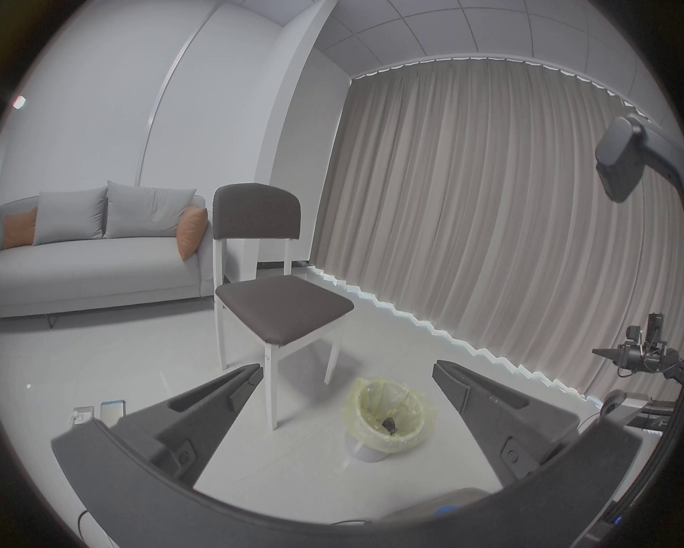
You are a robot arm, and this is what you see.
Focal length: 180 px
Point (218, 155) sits 118.2 centimeters from the camera.
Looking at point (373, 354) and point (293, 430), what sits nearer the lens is point (293, 430).
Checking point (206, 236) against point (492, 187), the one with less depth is point (206, 236).
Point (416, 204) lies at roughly 162.9 centimeters from the camera.
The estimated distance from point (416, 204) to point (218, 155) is 181.7 centimeters.
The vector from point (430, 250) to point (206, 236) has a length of 174.0 centimeters.
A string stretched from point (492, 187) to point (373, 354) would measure 161.1 centimeters.
